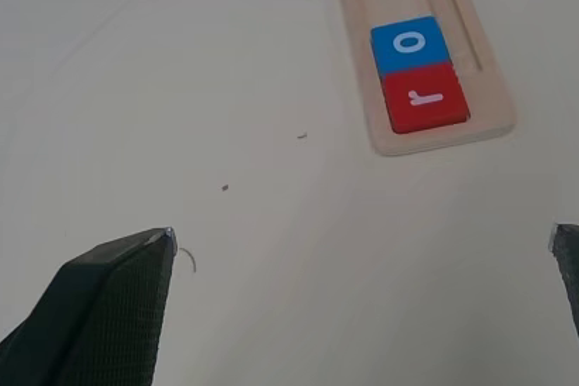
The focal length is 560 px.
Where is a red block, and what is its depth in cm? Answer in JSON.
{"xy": [423, 96], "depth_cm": 24.0}
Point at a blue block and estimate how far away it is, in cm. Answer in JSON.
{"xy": [407, 44], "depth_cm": 25.7}
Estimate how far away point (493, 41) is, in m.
0.26
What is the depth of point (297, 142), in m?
0.25
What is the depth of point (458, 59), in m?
0.26
